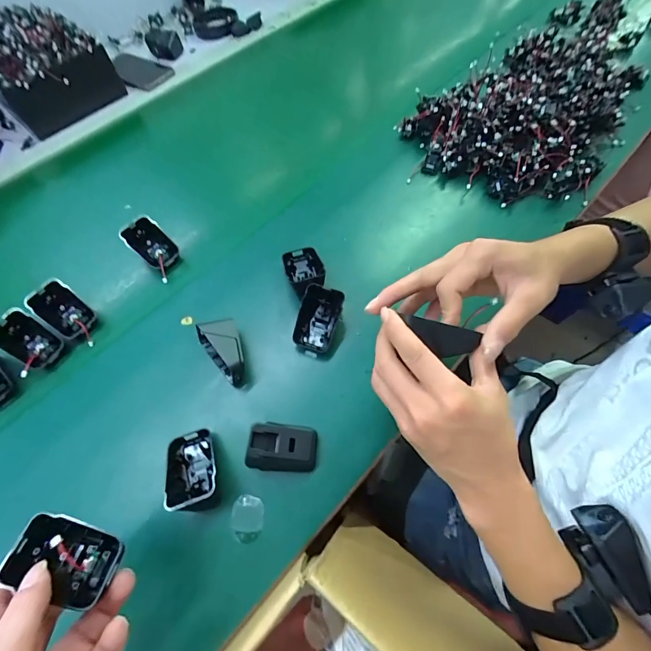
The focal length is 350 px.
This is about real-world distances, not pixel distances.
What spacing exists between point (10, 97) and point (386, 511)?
843 millimetres

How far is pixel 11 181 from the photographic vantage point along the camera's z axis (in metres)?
0.560

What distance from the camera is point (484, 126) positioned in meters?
0.470

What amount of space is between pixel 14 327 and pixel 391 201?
0.482m

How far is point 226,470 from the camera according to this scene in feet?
1.107

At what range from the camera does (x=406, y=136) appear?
53.1cm

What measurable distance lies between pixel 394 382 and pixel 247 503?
187mm

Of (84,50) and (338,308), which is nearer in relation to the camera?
(338,308)

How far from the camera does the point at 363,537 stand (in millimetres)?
349

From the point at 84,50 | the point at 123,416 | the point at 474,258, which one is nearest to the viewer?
the point at 474,258

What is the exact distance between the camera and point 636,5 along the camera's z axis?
654mm

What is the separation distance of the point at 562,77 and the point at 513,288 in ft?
1.417

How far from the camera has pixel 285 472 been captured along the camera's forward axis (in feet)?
1.104

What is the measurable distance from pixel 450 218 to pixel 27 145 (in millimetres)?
718

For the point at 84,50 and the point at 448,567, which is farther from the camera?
the point at 84,50

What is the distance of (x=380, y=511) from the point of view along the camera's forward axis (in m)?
0.452

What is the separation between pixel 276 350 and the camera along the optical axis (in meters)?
0.398

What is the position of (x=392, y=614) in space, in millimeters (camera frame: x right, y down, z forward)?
(48, 206, 254)

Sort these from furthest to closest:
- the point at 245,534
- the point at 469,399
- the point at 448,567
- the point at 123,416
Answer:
the point at 448,567
the point at 123,416
the point at 245,534
the point at 469,399

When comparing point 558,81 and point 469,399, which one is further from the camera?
point 558,81

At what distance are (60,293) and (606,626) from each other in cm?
58.4

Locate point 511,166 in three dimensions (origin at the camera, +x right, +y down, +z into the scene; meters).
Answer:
(0.259, -0.223, 0.485)

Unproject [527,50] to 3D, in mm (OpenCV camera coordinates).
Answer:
(348, -476, 596)
